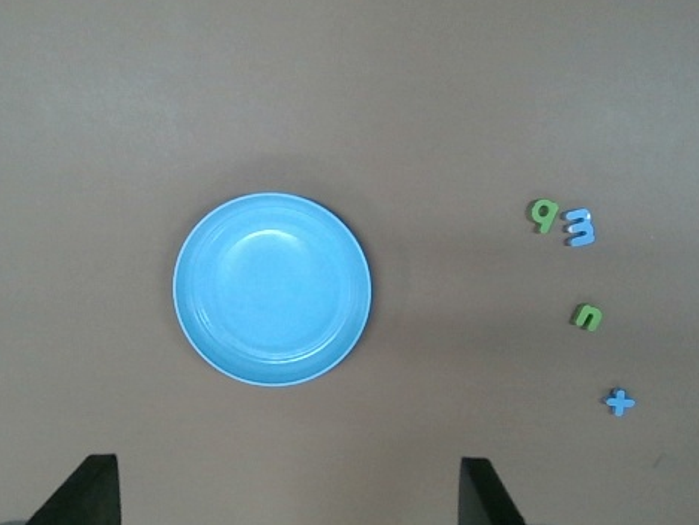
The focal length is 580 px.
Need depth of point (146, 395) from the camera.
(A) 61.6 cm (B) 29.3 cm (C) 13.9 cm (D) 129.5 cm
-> (A) 61.6 cm
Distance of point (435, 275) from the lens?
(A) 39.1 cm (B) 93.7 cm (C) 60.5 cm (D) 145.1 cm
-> (C) 60.5 cm
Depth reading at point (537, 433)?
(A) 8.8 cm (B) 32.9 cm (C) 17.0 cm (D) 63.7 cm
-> (D) 63.7 cm
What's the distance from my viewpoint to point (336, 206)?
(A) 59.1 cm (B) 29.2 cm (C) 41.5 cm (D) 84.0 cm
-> (A) 59.1 cm
